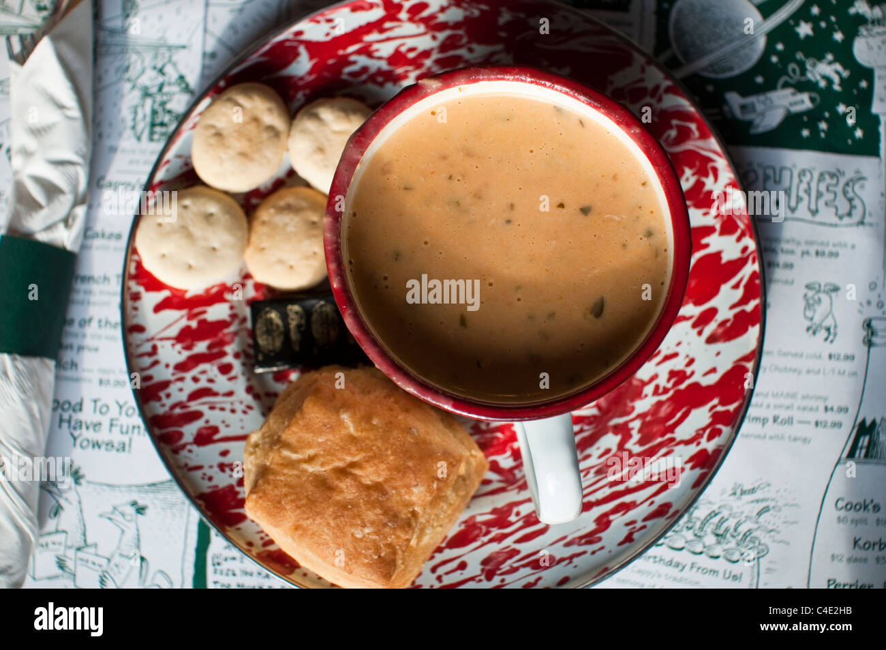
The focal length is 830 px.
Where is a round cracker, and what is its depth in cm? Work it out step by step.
Position in the image: (194, 239)
Edge pixels: (142, 262), (245, 215)
Size in the image = √((245 - 142)² + (262 - 215)²) = 113 px
True size ≈ 3.6 cm
Distance = focal length × true size / size in the image = 830 × 3.6 / 113 = 26.4 cm
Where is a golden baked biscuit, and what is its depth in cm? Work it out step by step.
Position in the image: (359, 476)
Edge pixels: (247, 442), (463, 508)
Size in the image = √((463 - 247)² + (508 - 442)²) = 226 px
True size ≈ 6.7 cm
Distance = focal length × true size / size in the image = 830 × 6.7 / 226 = 24.6 cm
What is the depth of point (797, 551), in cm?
28.9
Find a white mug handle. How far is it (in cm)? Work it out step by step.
Position in the image: (551, 467)
Edge pixels: (542, 419), (561, 522)
Size in the image = √((561 - 542)² + (522 - 419)²) = 105 px
True size ≈ 2.8 cm
Distance = focal length × true size / size in the image = 830 × 2.8 / 105 = 22.1 cm
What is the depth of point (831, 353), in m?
0.284
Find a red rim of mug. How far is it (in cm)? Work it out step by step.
Position in the image: (414, 378)
Edge pixels: (326, 218), (688, 269)
Size in the image = √((688 - 326)² + (269 - 218)²) = 366 px
True size ≈ 9.7 cm
Distance = focal length × true size / size in the image = 830 × 9.7 / 366 = 22.0 cm
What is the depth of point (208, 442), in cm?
26.5
